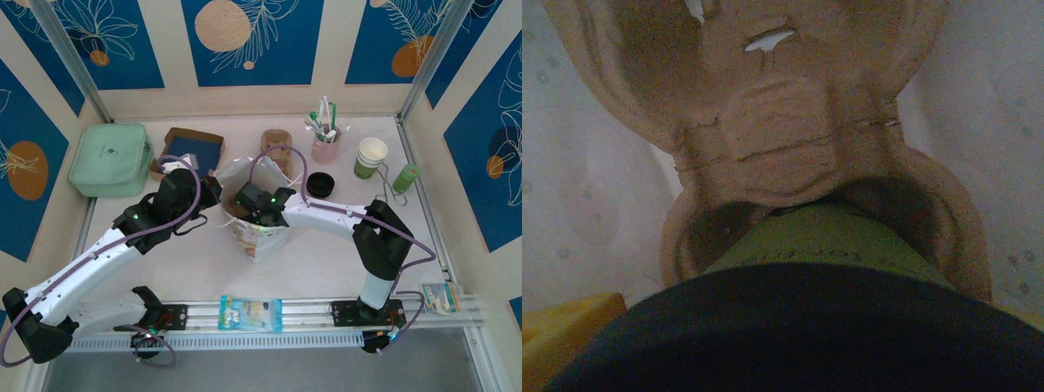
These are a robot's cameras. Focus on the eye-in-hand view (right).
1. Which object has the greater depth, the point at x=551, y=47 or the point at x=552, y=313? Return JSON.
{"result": "point at x=551, y=47"}
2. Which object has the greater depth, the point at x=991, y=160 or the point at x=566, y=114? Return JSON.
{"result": "point at x=566, y=114"}
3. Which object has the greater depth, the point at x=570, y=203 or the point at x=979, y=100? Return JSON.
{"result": "point at x=570, y=203"}
